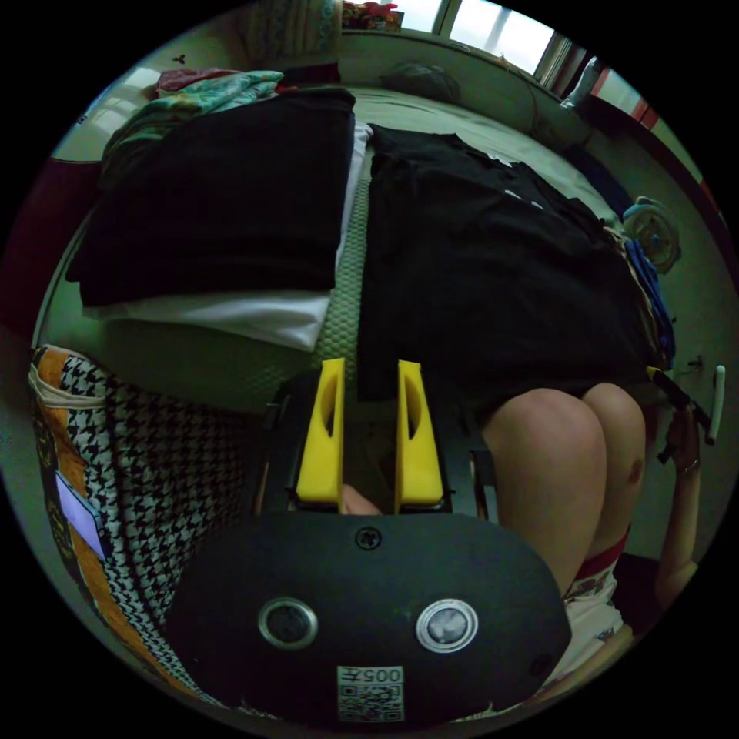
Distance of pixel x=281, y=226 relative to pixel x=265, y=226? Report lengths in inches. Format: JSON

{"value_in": 0.6}

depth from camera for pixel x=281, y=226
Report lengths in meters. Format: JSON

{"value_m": 0.171}

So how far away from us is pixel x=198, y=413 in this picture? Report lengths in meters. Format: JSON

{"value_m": 0.358}

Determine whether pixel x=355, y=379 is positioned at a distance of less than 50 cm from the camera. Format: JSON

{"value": true}

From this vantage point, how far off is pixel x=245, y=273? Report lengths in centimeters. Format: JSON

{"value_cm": 17.0}

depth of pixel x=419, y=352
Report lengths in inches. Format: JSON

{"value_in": 9.0}

